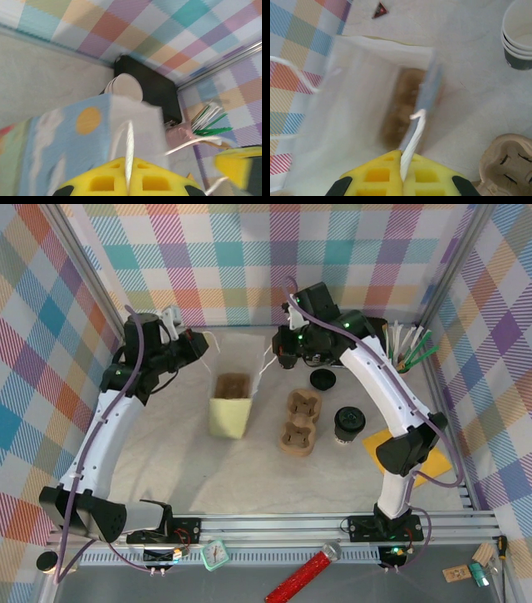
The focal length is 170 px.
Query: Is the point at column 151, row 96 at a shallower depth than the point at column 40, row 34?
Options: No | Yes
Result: No
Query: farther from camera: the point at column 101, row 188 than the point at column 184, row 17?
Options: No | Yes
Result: No
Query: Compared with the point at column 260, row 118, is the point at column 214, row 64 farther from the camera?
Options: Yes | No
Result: Yes
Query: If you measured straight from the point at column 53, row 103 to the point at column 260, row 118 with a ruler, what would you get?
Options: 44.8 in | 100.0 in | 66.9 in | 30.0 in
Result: 30.0 in
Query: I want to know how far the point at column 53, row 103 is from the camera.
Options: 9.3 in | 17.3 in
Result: 17.3 in
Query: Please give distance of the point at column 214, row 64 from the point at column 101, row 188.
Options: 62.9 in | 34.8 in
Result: 34.8 in
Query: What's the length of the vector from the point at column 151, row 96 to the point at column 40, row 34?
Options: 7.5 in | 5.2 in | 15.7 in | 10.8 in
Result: 15.7 in
